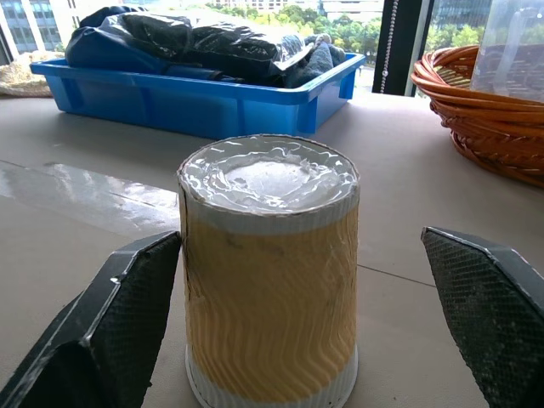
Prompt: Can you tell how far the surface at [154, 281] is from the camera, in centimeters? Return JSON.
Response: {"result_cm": 7.8}

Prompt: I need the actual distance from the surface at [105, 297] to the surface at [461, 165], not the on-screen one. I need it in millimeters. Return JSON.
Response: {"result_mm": 289}

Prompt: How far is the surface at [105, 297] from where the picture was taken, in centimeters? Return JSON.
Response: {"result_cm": 6.3}

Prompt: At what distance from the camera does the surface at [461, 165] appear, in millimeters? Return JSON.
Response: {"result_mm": 275}

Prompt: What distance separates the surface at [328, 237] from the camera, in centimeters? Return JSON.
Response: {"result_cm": 9.1}

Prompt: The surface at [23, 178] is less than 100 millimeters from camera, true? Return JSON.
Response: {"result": false}

